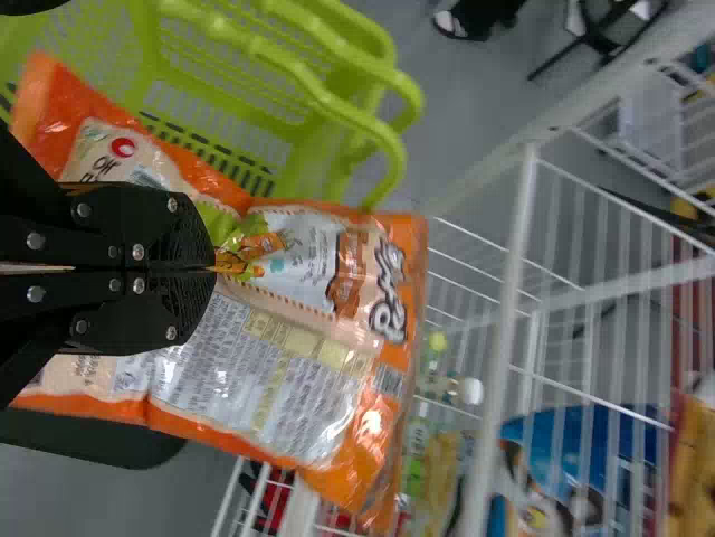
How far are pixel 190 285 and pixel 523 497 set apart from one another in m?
0.41

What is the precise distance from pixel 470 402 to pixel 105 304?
2.129 ft

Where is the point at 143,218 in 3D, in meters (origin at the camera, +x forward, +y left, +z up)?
(0.132, 0.066, 0.014)

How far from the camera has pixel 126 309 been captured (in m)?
0.12

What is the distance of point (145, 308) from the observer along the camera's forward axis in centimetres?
13.3

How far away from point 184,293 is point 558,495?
401mm

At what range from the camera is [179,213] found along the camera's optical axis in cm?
15.0

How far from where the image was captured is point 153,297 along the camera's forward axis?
0.14 m

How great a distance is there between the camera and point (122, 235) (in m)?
0.12

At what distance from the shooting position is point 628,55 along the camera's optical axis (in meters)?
0.28

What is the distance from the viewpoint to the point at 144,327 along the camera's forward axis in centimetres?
13.2

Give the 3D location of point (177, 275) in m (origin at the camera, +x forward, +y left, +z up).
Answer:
(0.148, 0.062, -0.003)

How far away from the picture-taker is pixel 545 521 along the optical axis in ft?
1.33

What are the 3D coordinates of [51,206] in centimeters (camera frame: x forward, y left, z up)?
(10.5, 7.5, 1.4)

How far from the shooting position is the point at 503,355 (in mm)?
297

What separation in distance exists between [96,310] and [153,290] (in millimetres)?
23

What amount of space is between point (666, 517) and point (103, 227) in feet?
1.23

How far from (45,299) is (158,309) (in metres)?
0.04
